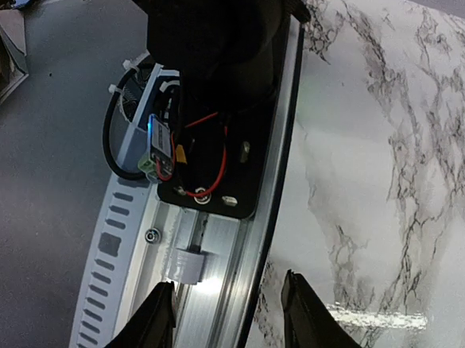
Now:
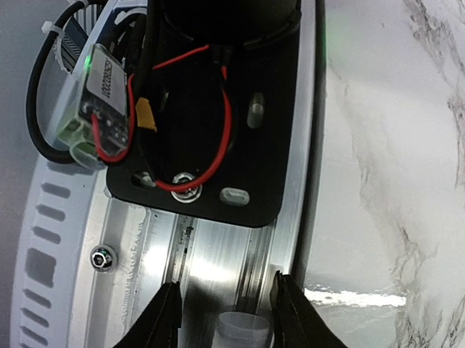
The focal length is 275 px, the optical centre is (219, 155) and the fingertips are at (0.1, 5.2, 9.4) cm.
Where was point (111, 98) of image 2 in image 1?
[163, 149]
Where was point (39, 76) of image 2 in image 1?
[109, 124]
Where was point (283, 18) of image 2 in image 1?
[261, 95]
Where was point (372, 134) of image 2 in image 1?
[321, 164]
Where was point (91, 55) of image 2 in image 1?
[151, 122]
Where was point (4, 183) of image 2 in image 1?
[85, 192]
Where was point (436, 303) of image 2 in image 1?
[368, 281]
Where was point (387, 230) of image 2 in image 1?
[327, 226]
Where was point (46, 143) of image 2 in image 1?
[119, 168]
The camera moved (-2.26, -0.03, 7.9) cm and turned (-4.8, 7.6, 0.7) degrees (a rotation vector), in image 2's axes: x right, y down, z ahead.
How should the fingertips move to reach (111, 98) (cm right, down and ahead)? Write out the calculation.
In image 1: (163, 149)
Lens distortion: too large to triangulate
Depth ≈ 7.5 cm
Right of the camera ≈ -3.1 cm
Down from the camera ≈ -1.7 cm
Offset = (right, down, depth) − fingertips = (-3.1, -1.7, 7.5) − (0.1, 5.2, 9.4) = (-3.2, -6.9, -1.9) cm
Between the fingers? no
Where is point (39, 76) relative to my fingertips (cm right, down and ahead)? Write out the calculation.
In image 1: (109, 124)
Lens distortion: too large to triangulate
Depth ≈ 12.4 cm
Right of the camera ≈ -9.9 cm
Down from the camera ≈ -4.3 cm
Offset = (right, down, depth) − fingertips = (-9.9, -4.3, 12.4) − (0.1, 5.2, 9.4) = (-10.0, -9.5, 3.0) cm
Between the fingers? no
